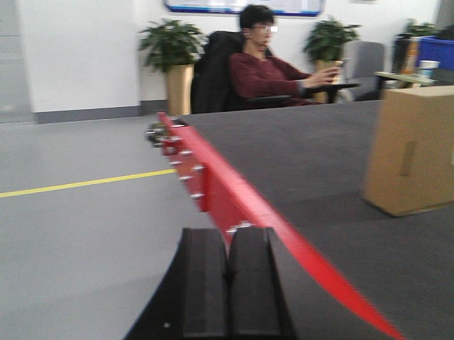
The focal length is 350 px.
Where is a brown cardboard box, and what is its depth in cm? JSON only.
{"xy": [415, 149], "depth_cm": 47.4}
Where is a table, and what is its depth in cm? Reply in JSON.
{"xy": [234, 202], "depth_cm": 56.6}
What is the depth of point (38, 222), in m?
1.791
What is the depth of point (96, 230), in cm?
173.2
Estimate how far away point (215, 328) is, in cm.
7.6
